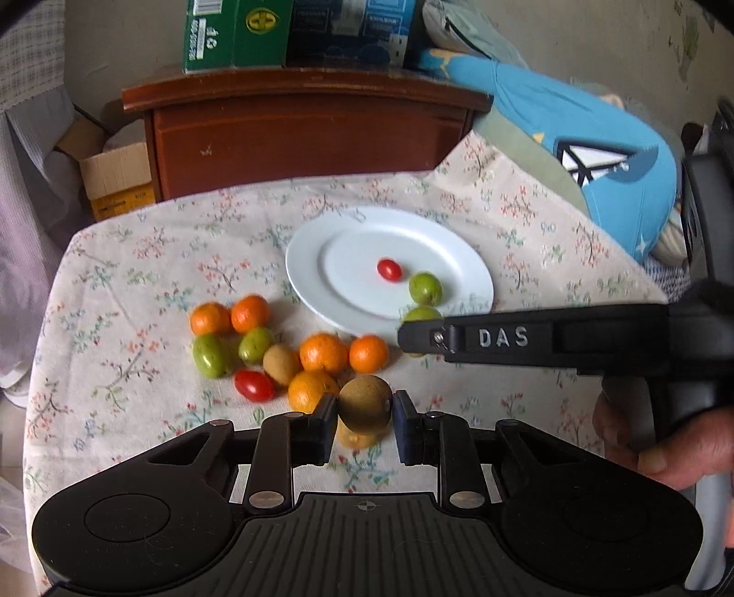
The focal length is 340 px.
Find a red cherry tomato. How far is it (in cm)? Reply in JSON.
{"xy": [389, 269], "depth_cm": 31.5}
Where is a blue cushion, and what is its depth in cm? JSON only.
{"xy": [596, 155], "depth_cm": 29.8}
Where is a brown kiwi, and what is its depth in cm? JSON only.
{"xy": [365, 403], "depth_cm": 13.8}
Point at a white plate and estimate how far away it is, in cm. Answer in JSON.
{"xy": [312, 280], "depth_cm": 29.8}
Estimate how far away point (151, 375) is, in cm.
21.7
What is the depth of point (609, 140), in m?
0.28
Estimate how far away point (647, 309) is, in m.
0.08
